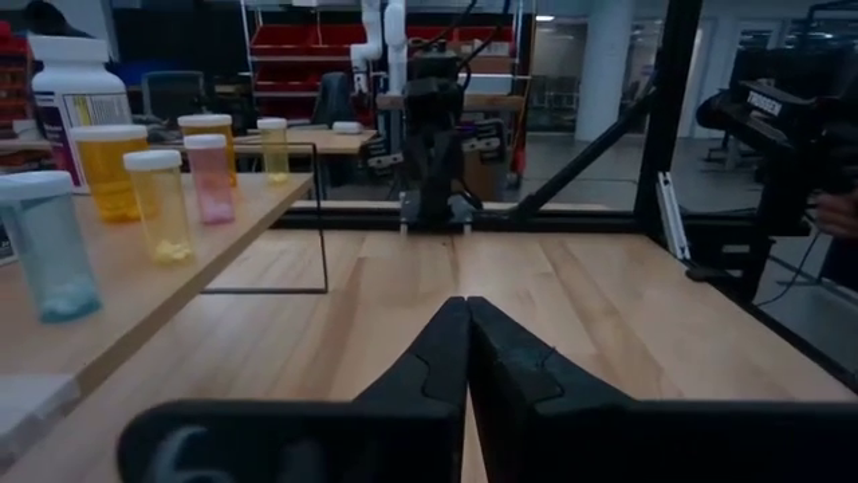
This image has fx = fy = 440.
Which side of the fingers is the teal vial at <48, 248> on, and how far over?
[1] left by 17 cm
[2] right by 17 cm
Answer: 1
In this picture, the yellow vial at <158, 203> is left of the gripper or right?
[1] left
[2] right
Answer: 1
How much approach distance remains between the fingertips and the pink vial at <208, 175>?
[1] 39 cm
[2] 21 cm
Answer: 2
Moving forward 6 cm along where it's aimed, does the hand stay short of the yellow vial at <158, 203>?
[1] No
[2] Yes
Answer: 2
